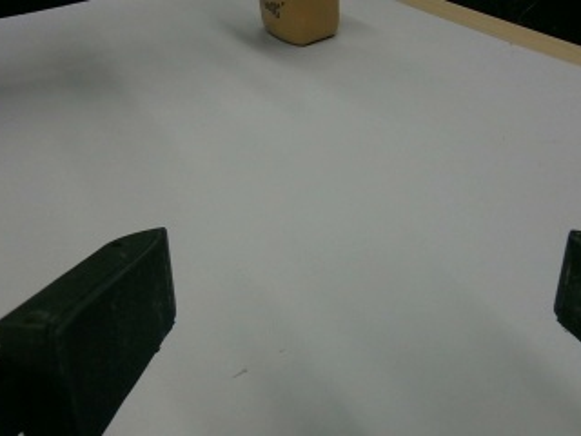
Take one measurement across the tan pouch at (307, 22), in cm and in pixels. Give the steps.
True size ≈ 7.5 cm
Opposite edges: (264, 22), (338, 22)
Apparent size = 338 - 264 = 74 px
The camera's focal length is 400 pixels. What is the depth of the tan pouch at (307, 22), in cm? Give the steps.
Distance = focal length × true size / apparent size = 400 × 7.5 / 74 = 40.5 cm
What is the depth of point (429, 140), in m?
0.277
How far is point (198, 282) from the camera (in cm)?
19.5
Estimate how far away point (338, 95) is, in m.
0.322
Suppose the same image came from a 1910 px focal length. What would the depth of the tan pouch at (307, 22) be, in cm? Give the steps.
Distance = focal length × true size / apparent size = 1910 × 7.5 / 74 = 193.6 cm
